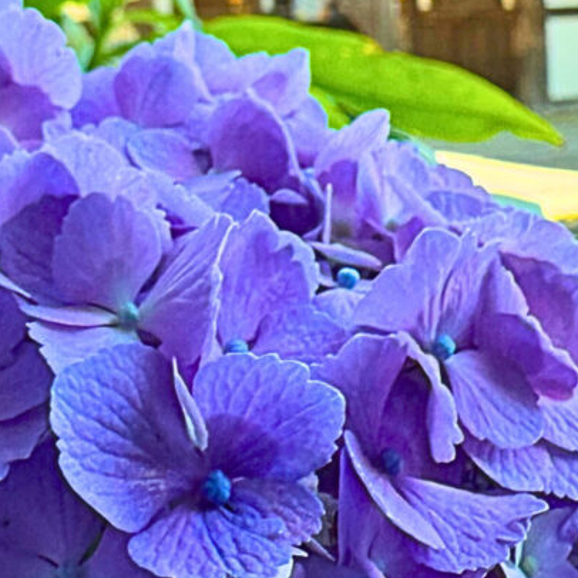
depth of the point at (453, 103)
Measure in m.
about 0.675 m

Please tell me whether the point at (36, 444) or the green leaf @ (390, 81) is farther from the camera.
the green leaf @ (390, 81)

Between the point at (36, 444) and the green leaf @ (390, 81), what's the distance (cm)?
about 24.7 cm

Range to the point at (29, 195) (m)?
about 0.523 m

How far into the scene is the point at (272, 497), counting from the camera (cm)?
about 49.2 cm

